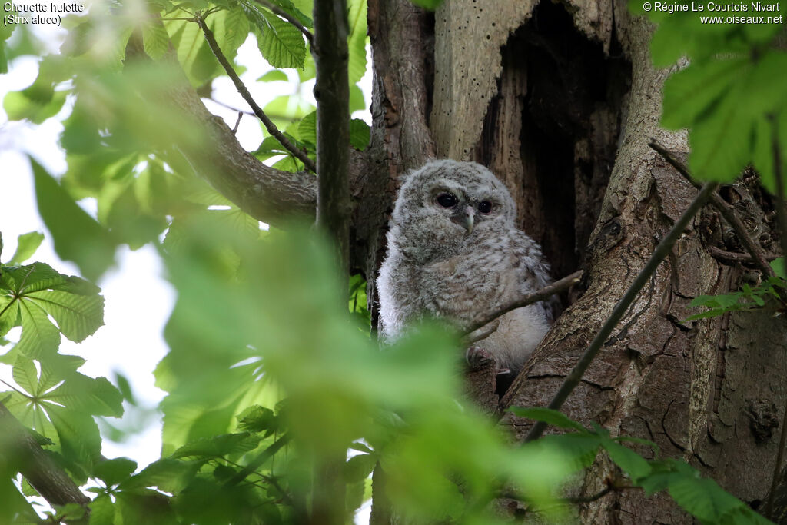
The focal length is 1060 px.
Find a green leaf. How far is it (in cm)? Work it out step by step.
Location: (72, 227)
Opposite edges: (30, 159), (102, 272)
Size in the image = √((102 - 30)² + (272 - 159)²) = 134 px
True size ≈ 12.0 cm
Distance from the camera = focal length · true size / size in the image = 1060 · 12.0 / 134 = 94.9 cm
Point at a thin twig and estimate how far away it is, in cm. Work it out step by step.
Location: (624, 304)
Opposite edges: (525, 441), (712, 182)
Size in the image = √((712 - 525)² + (441 - 182)²) = 319 px
True size ≈ 38.0 cm
Distance from the camera = focal length · true size / size in the image = 1060 · 38.0 / 319 = 126.3 cm
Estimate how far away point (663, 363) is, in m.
1.57
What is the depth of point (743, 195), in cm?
177.8
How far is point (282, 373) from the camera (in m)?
0.95
